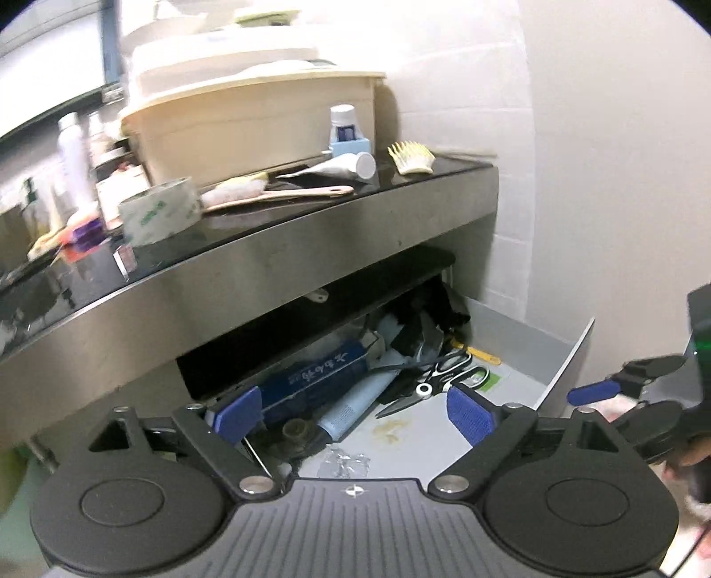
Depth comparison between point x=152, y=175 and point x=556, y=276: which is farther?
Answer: point x=556, y=276
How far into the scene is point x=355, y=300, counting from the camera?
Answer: 464 mm
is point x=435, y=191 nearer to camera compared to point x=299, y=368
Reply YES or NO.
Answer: YES
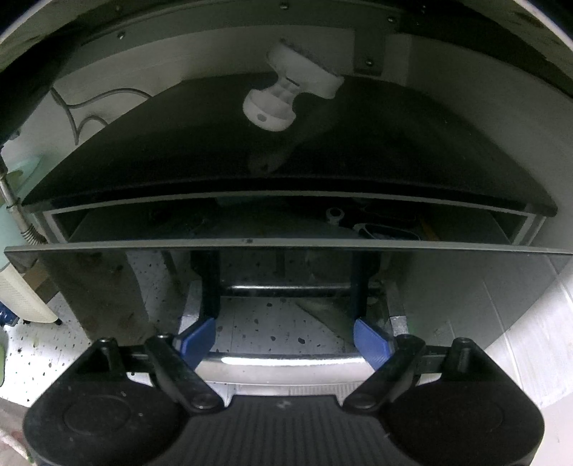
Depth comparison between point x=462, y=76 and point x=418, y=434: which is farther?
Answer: point x=462, y=76
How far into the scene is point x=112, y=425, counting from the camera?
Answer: 43 mm
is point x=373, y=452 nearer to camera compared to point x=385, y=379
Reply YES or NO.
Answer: YES
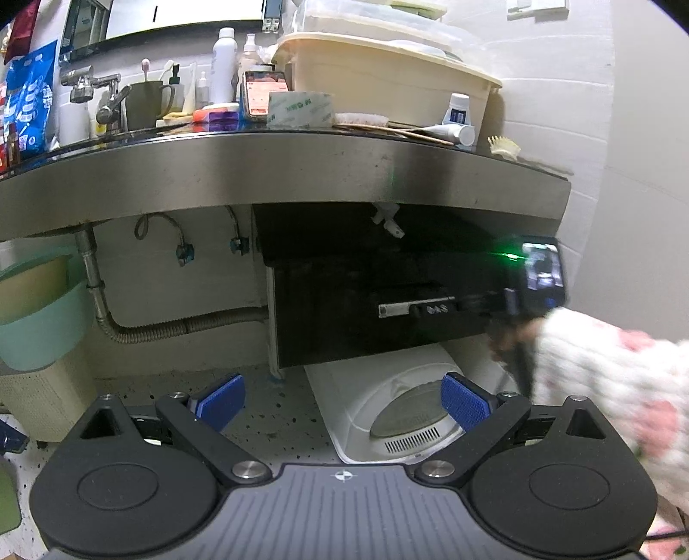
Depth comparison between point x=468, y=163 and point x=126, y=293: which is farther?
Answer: point x=126, y=293
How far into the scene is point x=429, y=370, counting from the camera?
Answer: 620 mm
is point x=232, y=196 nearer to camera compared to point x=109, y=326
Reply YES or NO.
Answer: YES
